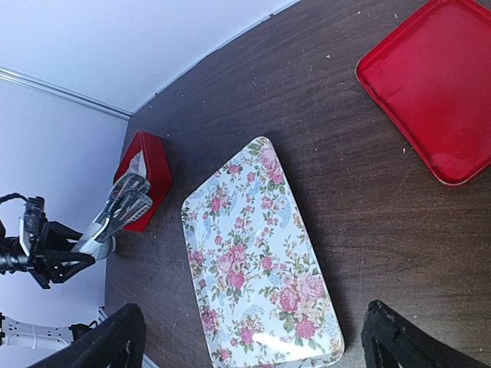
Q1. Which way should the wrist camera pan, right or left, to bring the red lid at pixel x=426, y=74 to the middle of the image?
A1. right

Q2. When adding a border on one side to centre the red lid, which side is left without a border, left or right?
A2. left

